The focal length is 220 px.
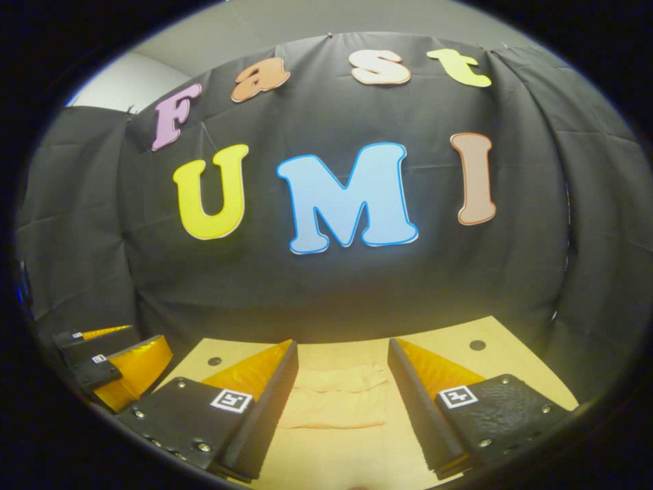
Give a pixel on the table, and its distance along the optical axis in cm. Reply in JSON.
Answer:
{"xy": [503, 354], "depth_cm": 40.1}

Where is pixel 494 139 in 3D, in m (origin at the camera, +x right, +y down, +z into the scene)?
(0.555, -0.414, 0.483)

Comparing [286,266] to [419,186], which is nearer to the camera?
[419,186]

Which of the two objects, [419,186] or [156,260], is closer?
[419,186]

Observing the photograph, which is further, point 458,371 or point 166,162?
point 166,162

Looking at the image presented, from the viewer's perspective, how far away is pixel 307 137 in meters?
0.588

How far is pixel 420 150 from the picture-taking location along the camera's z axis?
540mm

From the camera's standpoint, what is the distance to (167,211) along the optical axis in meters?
0.658

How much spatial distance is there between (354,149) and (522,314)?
90.7cm

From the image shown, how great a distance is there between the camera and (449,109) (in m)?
0.495

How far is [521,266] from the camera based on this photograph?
0.540m

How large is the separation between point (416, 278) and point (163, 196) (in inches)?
37.91

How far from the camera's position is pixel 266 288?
659mm

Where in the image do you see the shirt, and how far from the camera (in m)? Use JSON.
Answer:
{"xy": [332, 401], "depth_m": 0.394}

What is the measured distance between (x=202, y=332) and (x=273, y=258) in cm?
48.4

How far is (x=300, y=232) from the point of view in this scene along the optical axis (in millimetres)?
625

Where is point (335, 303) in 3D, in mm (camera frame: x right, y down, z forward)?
(27, 202, 644)

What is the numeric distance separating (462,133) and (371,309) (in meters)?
0.706

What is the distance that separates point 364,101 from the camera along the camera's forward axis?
54.3 cm
